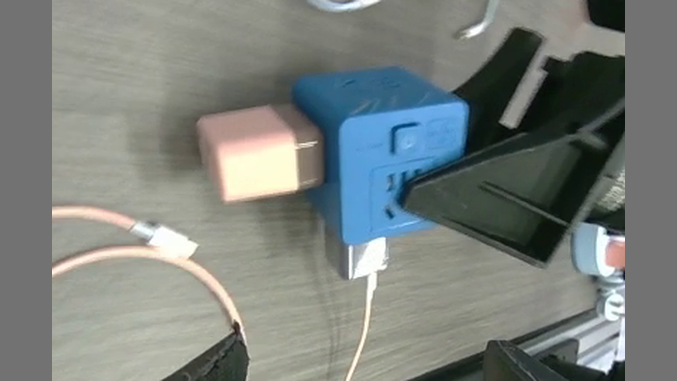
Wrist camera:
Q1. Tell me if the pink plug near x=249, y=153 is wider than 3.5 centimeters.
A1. yes

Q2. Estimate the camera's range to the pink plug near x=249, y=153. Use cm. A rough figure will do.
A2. 21 centimeters.

